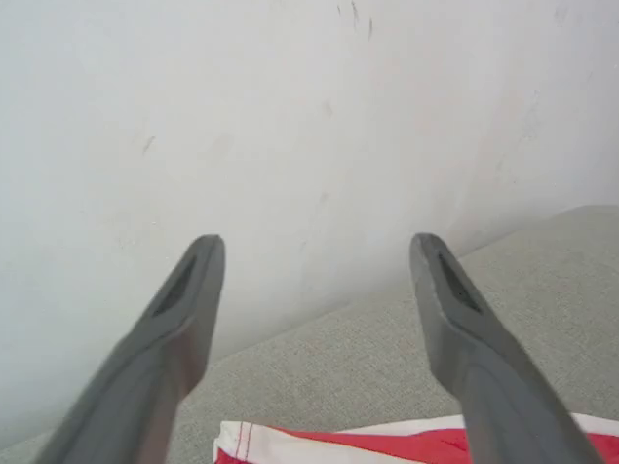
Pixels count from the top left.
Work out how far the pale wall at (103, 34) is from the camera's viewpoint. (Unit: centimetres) 26
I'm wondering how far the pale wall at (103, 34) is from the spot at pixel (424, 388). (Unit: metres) 0.29
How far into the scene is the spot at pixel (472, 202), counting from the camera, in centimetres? 58
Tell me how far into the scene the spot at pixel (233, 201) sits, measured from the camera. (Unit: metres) 0.38
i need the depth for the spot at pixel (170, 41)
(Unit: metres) 0.28
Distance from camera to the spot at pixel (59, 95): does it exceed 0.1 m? Yes
